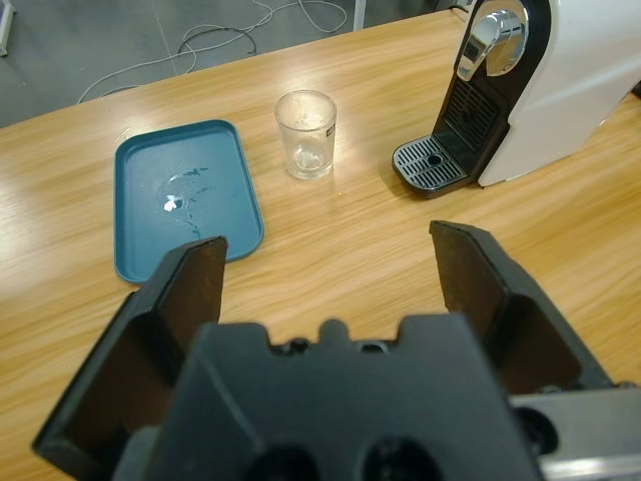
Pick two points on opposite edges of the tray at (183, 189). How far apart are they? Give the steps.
Real size ≈ 17.3 cm
Edge pixels: (115, 215), (251, 181)
Size in pixels = √((251 − 115)² + (215 − 181)²) = 140 px
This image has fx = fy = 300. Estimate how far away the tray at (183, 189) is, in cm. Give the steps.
Distance = focal length × real size ÷ size in pixels = 300 × 17.3 ÷ 140 = 37.1 cm
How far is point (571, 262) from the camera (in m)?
0.350
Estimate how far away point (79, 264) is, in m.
0.347
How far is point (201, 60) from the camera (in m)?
1.765
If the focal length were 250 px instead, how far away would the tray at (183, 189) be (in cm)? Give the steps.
Distance = focal length × real size ÷ size in pixels = 250 × 17.3 ÷ 140 = 30.9 cm
